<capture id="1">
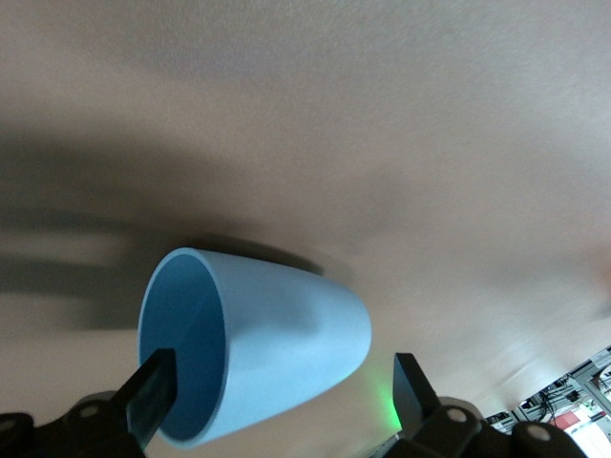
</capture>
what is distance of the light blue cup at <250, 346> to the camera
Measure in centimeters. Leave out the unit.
13.3

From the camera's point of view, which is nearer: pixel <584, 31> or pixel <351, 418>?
pixel <584, 31>

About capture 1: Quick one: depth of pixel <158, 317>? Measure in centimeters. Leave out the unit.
17.2

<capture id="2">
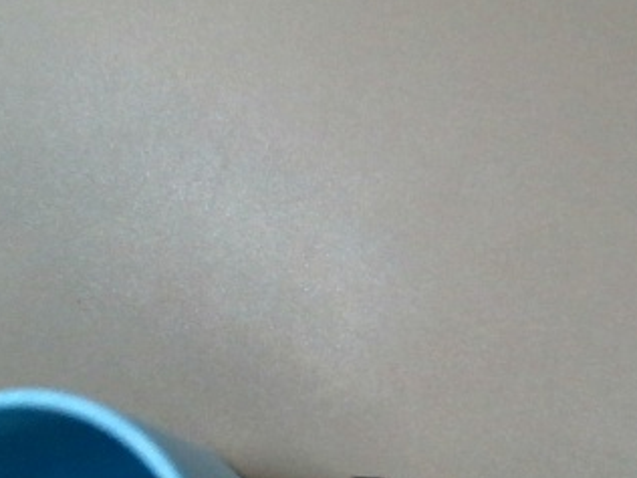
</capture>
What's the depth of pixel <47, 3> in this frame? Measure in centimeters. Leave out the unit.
27.3

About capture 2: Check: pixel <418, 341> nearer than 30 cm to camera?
yep

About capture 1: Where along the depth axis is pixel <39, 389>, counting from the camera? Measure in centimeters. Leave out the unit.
20.5

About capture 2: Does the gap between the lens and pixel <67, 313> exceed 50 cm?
nope

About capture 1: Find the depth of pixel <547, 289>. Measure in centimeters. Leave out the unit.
45.9

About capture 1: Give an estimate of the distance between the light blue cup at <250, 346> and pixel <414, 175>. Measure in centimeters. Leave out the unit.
12.9

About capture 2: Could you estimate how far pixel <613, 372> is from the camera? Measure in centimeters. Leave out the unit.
22.0

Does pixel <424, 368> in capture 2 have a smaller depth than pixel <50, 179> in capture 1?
nope

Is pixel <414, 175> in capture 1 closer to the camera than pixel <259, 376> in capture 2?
yep

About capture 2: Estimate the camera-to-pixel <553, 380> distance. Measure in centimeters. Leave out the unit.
22.2

